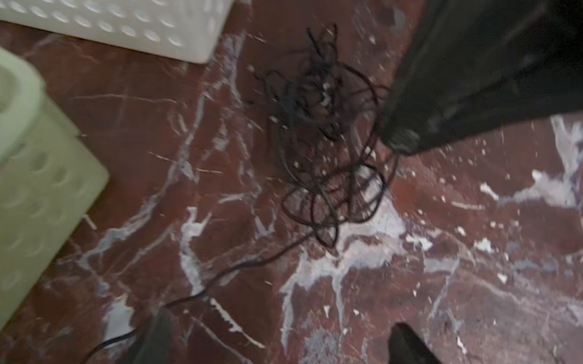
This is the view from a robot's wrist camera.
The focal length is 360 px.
- Work out how far the surface at (127, 115) is from the camera's viewpoint. Reply in plain English.
- Seen from the camera, the surface at (127, 115) lies at a depth of 0.208 metres.
- what depth is the surface at (240, 338) at
Reply in plain English.
- The distance from the camera to the surface at (240, 338) is 0.173 metres.
- Tell me if the surface at (233, 55) is beyond 0.5 metres from the camera. Reply YES or NO.
- NO
- Find the distance between the surface at (466, 265) and the camera. Reply in plain English.
- The distance from the camera to the surface at (466, 265) is 0.186 metres.
- Estimate the extra distance from the camera to the surface at (46, 47) compared with the surface at (372, 237). Reply in plain English.
- Compared with the surface at (372, 237), the surface at (46, 47) is farther from the lens by 0.032 metres.
- 0.5 metres — is the surface at (125, 37) closer than that to the camera? Reply YES or NO.
- YES
- Estimate, in the real 3D scene, the distance from the surface at (466, 265) to the surface at (240, 338). Reply in plain English.
- distance from the surface at (466, 265) to the surface at (240, 338) is roughly 0.115 metres
- How far are the surface at (46, 47) and the surface at (125, 37) from each other? Reply in plain English.
- The distance separating the surface at (46, 47) and the surface at (125, 37) is roughly 0.062 metres.
